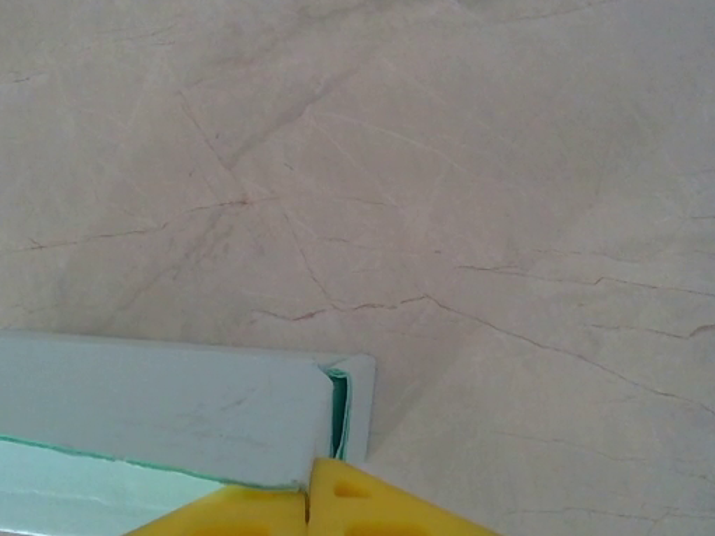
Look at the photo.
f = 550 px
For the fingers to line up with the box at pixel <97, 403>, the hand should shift 36 mm left.
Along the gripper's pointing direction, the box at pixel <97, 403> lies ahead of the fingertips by 7 mm.
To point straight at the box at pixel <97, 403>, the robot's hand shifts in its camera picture up.
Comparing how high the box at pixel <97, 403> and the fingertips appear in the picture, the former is higher.
